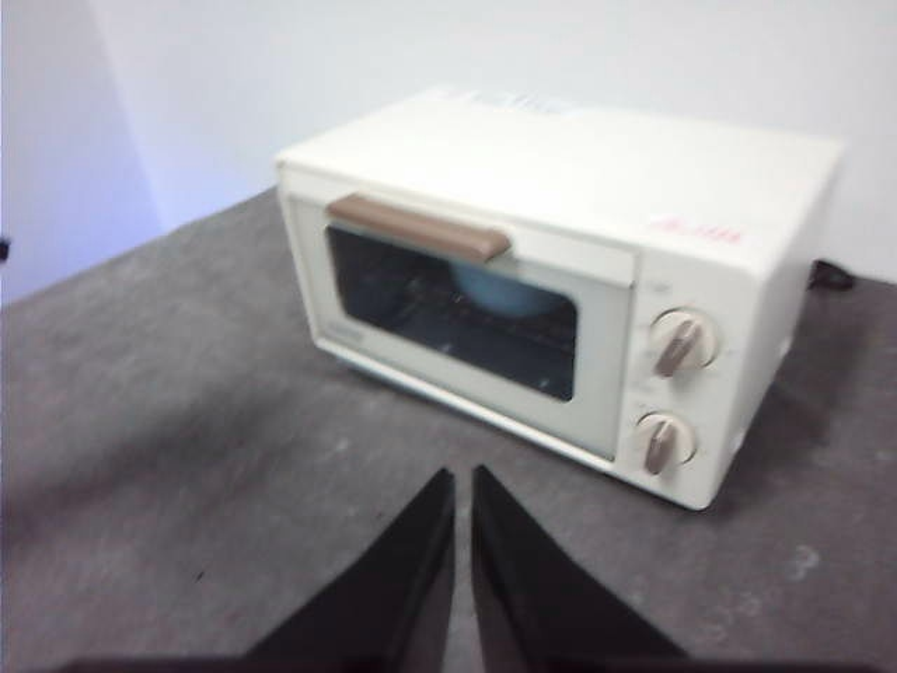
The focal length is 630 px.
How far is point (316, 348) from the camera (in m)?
0.625
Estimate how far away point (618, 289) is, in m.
0.361
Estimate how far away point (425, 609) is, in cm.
8.4
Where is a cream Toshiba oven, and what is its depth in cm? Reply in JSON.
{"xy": [578, 276], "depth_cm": 37.3}
